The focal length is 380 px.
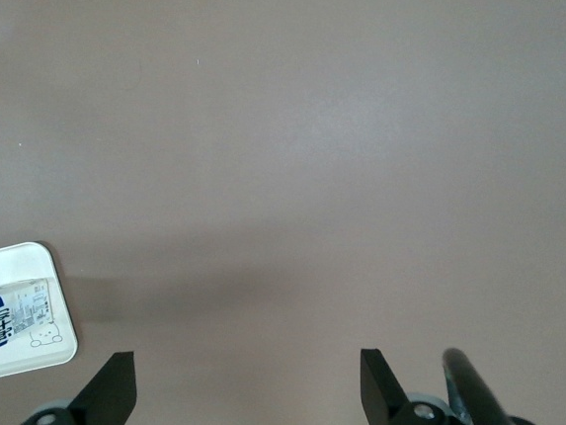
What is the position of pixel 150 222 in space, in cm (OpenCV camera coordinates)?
(-21.9, 1.7, 62.6)

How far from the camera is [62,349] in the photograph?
644 millimetres

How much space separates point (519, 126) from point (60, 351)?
33.05 inches

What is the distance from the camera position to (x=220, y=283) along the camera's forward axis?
63.4 centimetres

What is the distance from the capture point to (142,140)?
2.011 ft

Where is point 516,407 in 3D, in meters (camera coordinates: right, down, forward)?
(0.393, 0.330, 0.646)

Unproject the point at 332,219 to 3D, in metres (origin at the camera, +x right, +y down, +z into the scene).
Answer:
(0.079, 0.012, 0.619)

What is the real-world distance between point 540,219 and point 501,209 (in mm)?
65

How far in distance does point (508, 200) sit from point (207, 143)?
48.5 centimetres

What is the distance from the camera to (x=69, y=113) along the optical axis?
2.003ft

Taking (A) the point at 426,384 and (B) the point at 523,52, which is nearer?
(B) the point at 523,52

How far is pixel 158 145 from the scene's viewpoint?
2.012ft

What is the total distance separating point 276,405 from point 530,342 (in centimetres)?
43.9

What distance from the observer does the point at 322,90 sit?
599 millimetres

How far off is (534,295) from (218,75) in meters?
0.619

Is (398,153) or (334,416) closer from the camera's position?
(398,153)

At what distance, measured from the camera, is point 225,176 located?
2.021ft

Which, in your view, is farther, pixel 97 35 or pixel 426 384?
pixel 426 384

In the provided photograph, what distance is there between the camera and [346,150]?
608 millimetres

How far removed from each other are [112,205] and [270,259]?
277 millimetres

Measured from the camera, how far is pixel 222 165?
61.4 cm
